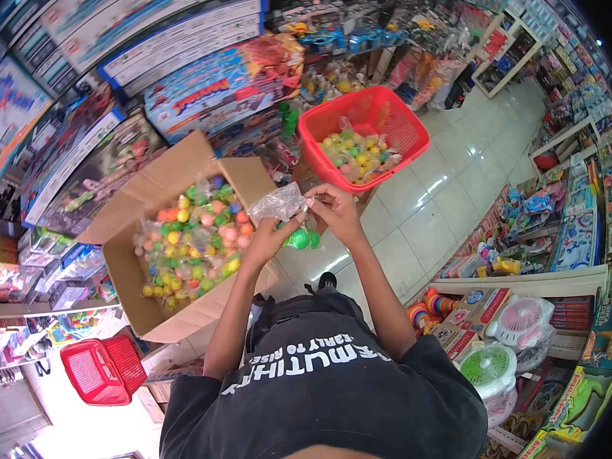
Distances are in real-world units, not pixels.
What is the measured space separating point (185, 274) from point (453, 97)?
7.178 ft

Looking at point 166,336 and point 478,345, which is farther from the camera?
point 478,345

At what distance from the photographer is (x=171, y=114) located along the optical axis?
437 millimetres

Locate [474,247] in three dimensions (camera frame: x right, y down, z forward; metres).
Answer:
(1.309, 0.138, 1.479)

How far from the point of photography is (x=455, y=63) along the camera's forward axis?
3.355 ft

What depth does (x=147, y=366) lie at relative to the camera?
1.17 metres

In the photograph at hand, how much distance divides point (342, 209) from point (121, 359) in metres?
0.95

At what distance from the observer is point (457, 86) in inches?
53.77

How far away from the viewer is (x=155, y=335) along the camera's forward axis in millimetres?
504

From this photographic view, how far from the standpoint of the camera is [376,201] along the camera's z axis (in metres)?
1.54

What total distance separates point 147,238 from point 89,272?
22.83 inches

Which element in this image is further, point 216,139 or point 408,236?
point 408,236

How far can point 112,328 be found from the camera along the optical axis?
119.9 centimetres

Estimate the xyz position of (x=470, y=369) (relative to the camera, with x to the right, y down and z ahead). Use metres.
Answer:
(0.567, 0.464, 0.540)

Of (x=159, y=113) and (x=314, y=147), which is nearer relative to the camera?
(x=159, y=113)

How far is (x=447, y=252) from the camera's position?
154.5cm

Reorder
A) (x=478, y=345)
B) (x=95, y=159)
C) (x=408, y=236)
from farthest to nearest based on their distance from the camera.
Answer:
(x=408, y=236)
(x=478, y=345)
(x=95, y=159)

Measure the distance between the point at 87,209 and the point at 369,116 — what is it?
3.382ft

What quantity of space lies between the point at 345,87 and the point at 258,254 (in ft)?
2.77

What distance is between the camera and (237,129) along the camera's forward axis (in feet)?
2.49

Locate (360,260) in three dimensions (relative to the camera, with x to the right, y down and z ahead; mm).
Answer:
(99, 55, 416)

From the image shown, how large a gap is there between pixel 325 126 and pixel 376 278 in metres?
0.70

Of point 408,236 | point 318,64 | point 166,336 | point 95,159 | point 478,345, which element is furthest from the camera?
point 408,236
